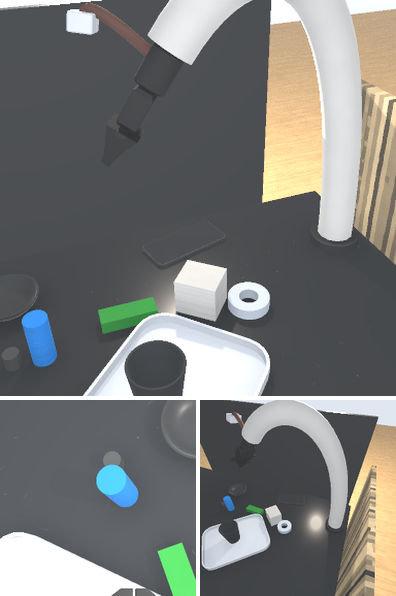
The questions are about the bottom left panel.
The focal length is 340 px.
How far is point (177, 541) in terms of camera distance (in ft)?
1.433

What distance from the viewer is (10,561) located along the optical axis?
0.496m

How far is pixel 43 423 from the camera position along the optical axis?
1.738 feet

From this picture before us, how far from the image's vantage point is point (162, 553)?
1.374 ft

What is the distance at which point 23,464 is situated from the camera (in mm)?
525

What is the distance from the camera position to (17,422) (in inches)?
21.37

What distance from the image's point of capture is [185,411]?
46.4 centimetres

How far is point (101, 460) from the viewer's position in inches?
19.33
